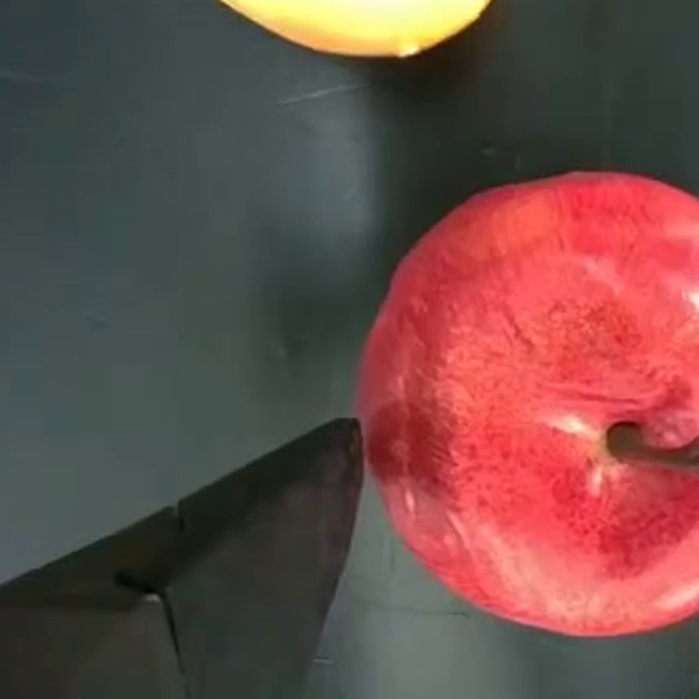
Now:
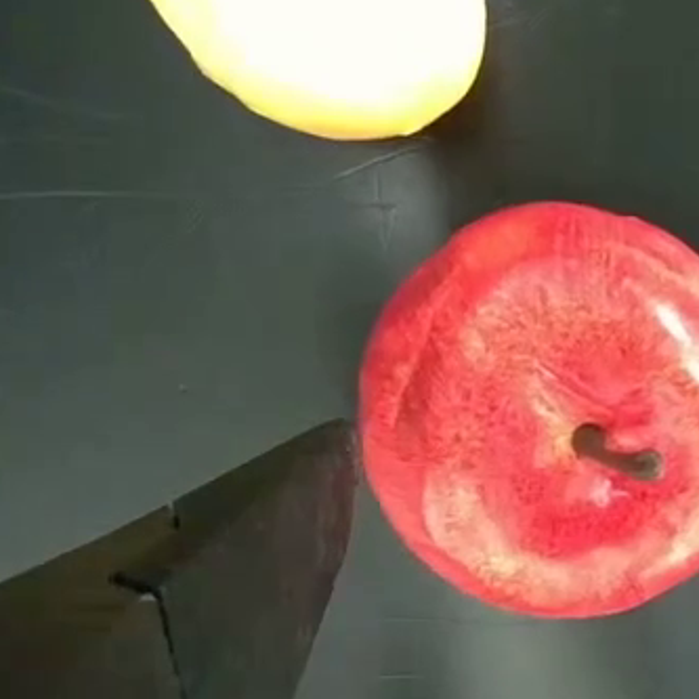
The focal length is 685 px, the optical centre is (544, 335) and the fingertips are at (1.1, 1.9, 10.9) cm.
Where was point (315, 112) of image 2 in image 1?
[298, 6]
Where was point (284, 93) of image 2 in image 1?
out of view
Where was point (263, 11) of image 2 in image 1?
out of view
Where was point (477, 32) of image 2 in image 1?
out of view
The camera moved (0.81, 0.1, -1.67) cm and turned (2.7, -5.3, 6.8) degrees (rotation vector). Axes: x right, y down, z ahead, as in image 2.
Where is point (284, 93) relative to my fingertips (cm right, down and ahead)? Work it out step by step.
In image 1: out of view, so can't triangulate
Estimated depth ≈ 12.8 cm
Right of the camera = (x - centre x) * depth / focal length = (284 - 544) * 12.8 / 685 = -4.9 cm
Down from the camera = (y - centre y) * depth / focal length = (93 - 335) * 12.8 / 685 = -4.5 cm
From the fingertips = (right, down, depth) - fingertips = (-4.9, -4.5, 12.8) - (1.1, 1.9, 10.9) = (-6.0, -6.4, 1.9) cm
Between the fingers? no
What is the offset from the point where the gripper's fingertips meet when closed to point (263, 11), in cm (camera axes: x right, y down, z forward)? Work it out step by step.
In image 1: out of view, so can't triangulate
Estimated depth ≈ 11.9 cm
Right of the camera = (x - centre x) * depth / focal length = (263 - 544) * 11.9 / 685 = -4.9 cm
Down from the camera = (y - centre y) * depth / focal length = (11 - 335) * 11.9 / 685 = -5.6 cm
From the fingertips = (right, down, depth) - fingertips = (-4.9, -5.6, 11.9) - (1.1, 1.9, 10.9) = (-6.0, -7.5, 1.0) cm
Between the fingers? no
